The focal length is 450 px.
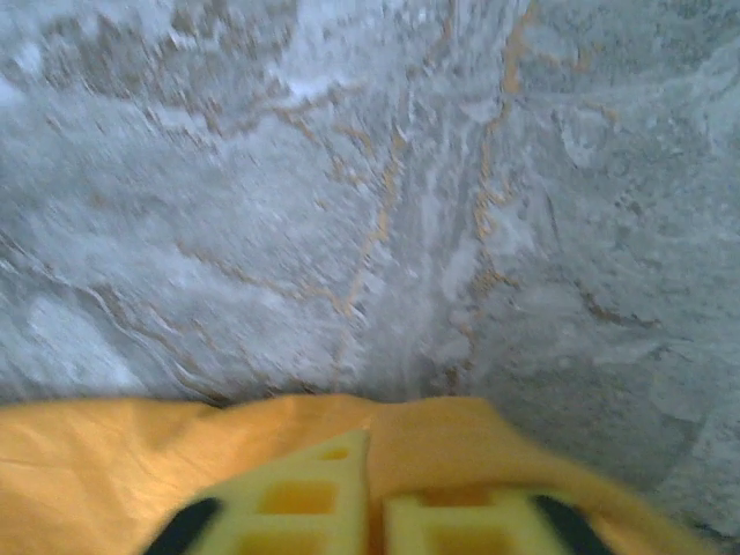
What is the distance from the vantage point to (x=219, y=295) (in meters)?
0.159

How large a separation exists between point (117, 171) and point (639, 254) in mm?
176

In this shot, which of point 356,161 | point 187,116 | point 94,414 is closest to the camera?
point 356,161

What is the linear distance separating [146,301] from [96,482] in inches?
3.26

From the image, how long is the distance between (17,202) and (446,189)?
0.197m

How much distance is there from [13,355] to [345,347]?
7.52 inches

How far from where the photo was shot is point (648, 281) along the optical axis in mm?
103

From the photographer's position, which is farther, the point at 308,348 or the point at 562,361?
the point at 308,348

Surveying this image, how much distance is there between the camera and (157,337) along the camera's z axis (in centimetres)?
17.6

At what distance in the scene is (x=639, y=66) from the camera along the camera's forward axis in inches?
3.82

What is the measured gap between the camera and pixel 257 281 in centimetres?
15.1

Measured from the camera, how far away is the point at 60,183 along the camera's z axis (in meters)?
0.186

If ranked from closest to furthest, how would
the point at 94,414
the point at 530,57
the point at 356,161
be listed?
the point at 530,57, the point at 356,161, the point at 94,414

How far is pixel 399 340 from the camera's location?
132 mm

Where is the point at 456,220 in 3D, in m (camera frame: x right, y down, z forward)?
(0.022, -0.015, 0.119)

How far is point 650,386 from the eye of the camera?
106 millimetres

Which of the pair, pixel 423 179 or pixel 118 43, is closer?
pixel 423 179

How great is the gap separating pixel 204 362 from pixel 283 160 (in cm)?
8.2

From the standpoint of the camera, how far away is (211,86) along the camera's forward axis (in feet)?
0.478

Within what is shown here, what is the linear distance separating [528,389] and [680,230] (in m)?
0.052

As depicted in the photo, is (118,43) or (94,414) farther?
(94,414)

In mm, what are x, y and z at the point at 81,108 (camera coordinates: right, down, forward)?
(-112, -66, 173)

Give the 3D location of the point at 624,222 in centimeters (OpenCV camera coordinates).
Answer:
(5.8, -1.3, 10.3)
